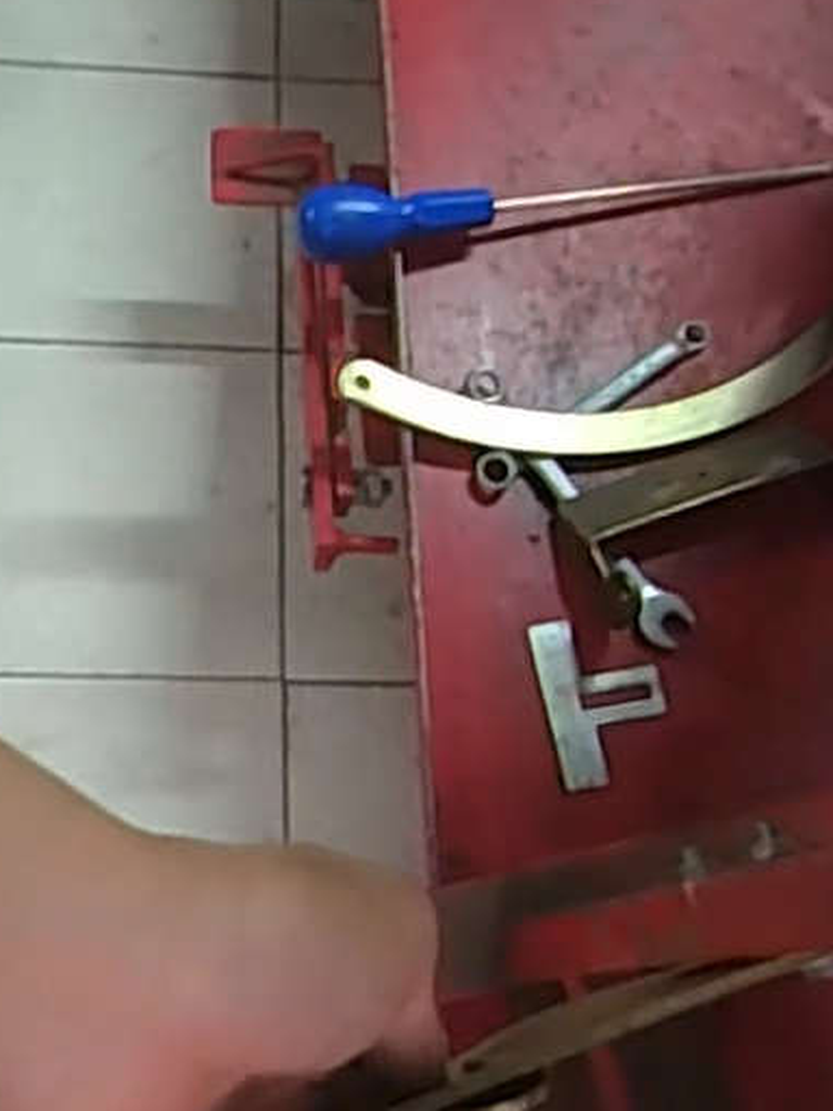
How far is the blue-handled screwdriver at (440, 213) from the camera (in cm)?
66.1
